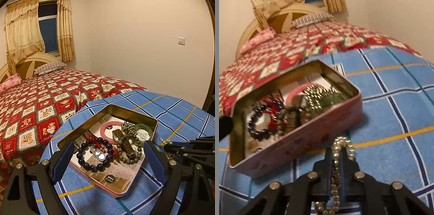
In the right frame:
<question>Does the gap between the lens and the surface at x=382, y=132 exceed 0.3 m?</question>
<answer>no</answer>
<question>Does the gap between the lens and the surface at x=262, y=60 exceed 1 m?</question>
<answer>no</answer>
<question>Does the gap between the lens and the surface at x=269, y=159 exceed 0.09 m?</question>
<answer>yes</answer>
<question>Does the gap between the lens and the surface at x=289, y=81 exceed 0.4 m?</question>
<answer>no</answer>
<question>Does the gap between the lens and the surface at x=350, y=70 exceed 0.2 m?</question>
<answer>yes</answer>
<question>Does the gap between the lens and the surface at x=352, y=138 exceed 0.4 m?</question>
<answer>no</answer>
